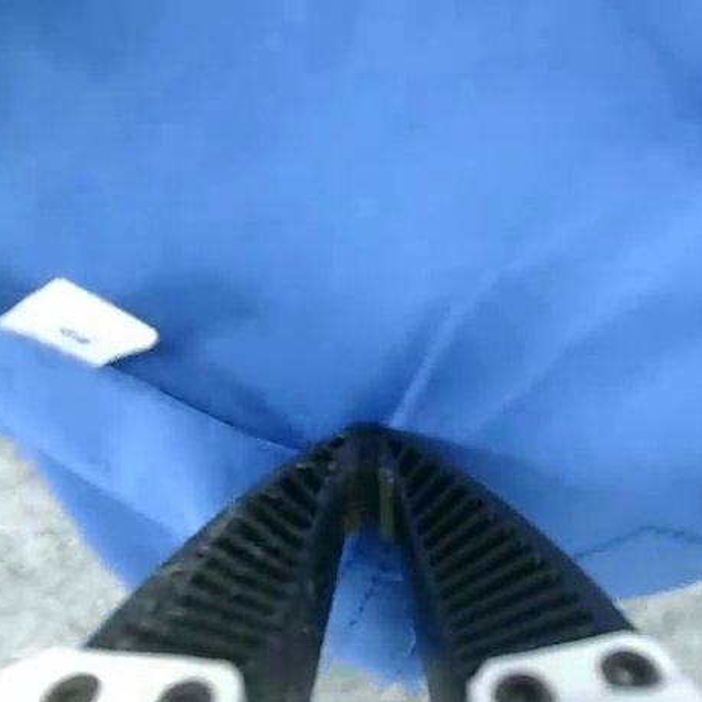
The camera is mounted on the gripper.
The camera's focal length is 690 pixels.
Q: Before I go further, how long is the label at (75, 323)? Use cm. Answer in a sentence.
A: I make the label at (75, 323) about 2.3 centimeters.
